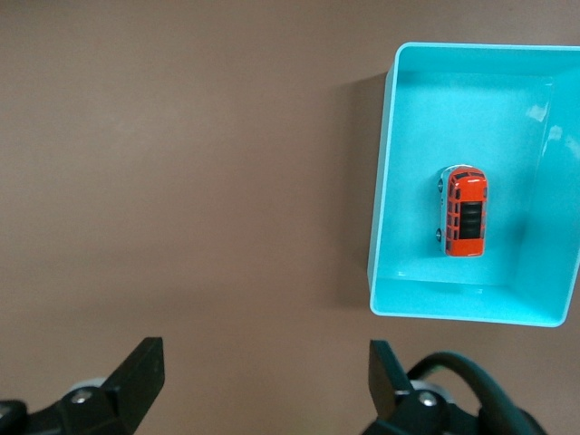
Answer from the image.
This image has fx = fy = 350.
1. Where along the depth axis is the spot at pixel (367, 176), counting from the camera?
49.9 cm
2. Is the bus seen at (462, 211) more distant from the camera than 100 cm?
nope
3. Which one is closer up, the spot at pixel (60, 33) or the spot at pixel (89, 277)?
the spot at pixel (60, 33)
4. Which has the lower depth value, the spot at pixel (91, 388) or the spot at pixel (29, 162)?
the spot at pixel (91, 388)
